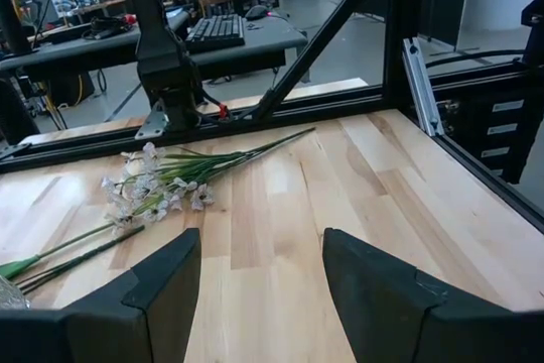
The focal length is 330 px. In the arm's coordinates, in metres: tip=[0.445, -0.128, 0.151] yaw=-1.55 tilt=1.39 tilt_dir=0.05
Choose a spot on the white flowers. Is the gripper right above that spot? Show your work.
White flowers: pixel (150, 187)
Spot straight below the gripper: below the picture
Gap right in the picture ≈ -0.136 m
Gap up in the picture ≈ 0.272 m
Picture right, in the arm's axes = (cos(yaw), sin(yaw)) = (cos(-1.55), sin(-1.55)) = (0.021, -1.000)
Picture up, in the arm's axes = (-sin(yaw), cos(yaw)) = (1.000, 0.021)
Move = gap right × picture right + gap up × picture up = -0.136 × (0.021, -1.000) + 0.272 × (1.000, 0.021) = (0.269, 0.142) m
Target = tip + move = (0.445, -0.128) + (0.269, 0.142) = (0.714, 0.014) m
Length of the move = √(0.269² + 0.142²) = 0.304 m
Lined up (within 0.02 m)? 0.304 ≥ 0.02, so no
